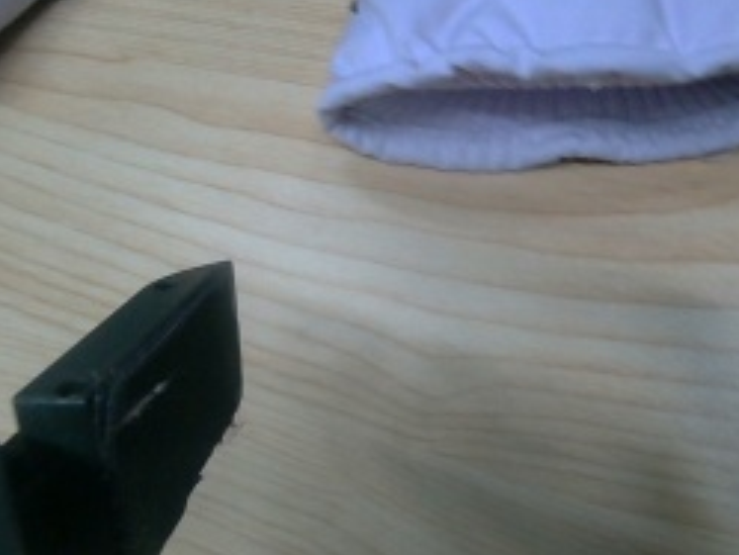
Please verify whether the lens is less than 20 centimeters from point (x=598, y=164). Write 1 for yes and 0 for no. 1
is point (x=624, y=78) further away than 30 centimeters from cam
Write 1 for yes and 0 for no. 0
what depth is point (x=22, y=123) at Around 20.2 centimeters.
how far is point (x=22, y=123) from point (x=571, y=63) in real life Just about 16.3 centimeters.
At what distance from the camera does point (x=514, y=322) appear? The camera is 13.6 centimeters from point (x=514, y=322).
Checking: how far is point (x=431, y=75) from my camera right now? 13.4 centimeters or so.
